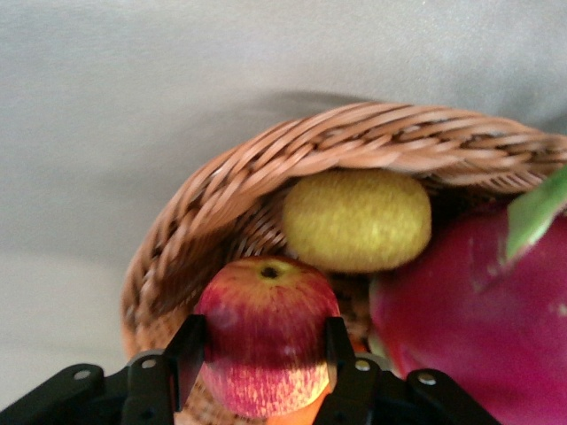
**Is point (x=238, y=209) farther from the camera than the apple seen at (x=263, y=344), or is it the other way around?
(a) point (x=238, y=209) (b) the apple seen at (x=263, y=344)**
(a)

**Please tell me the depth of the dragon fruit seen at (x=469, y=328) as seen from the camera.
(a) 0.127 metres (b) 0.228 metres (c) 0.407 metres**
(a)

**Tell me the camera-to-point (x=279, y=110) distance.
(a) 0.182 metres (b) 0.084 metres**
(a)

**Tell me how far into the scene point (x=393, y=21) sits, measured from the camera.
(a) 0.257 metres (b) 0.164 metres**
(b)

